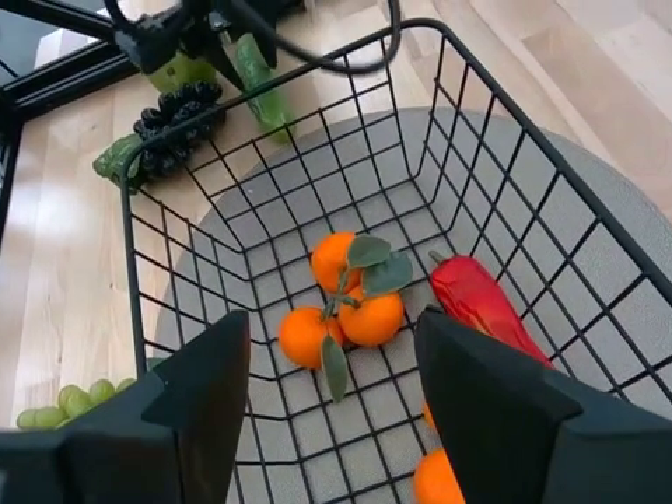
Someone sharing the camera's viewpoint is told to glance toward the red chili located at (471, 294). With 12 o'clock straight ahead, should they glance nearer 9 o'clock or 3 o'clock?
3 o'clock
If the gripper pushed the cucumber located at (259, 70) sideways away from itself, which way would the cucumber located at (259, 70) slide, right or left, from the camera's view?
left
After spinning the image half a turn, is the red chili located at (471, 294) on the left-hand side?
yes
